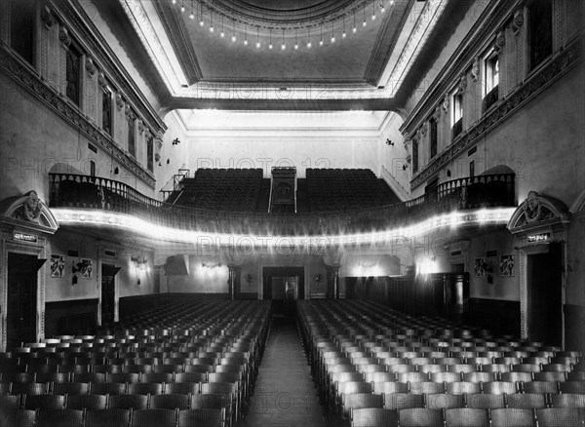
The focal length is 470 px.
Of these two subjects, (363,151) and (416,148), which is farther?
(363,151)

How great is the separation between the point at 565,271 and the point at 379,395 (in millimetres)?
5841

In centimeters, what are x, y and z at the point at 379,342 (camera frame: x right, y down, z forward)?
(155, 230, 834)

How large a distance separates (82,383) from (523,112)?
10.2 meters

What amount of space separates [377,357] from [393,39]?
1501 centimetres

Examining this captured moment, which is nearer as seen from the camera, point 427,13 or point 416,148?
point 427,13

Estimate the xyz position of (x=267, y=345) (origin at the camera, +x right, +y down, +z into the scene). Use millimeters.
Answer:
(-699, 3717, 13172)

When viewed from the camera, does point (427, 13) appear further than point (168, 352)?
Yes

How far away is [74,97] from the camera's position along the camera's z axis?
1238 centimetres

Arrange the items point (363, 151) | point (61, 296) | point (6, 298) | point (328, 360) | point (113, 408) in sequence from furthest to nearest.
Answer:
point (363, 151), point (61, 296), point (6, 298), point (328, 360), point (113, 408)

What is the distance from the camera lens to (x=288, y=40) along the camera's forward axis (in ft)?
65.0

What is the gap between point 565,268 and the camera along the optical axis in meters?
8.66

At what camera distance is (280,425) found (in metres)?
6.30

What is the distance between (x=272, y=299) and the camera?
73.8ft

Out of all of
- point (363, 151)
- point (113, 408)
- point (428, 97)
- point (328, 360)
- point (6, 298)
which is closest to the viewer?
point (113, 408)

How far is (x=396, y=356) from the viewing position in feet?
23.9

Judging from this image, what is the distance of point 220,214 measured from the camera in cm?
1886

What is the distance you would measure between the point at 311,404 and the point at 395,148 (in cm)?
1949

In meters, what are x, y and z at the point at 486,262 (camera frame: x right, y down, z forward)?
(5.20, 1.32, 12.59)

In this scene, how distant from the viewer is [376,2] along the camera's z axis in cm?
1712

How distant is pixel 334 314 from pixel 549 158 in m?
6.58

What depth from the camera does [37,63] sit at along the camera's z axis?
9.96 metres

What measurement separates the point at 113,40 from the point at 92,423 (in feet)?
47.5
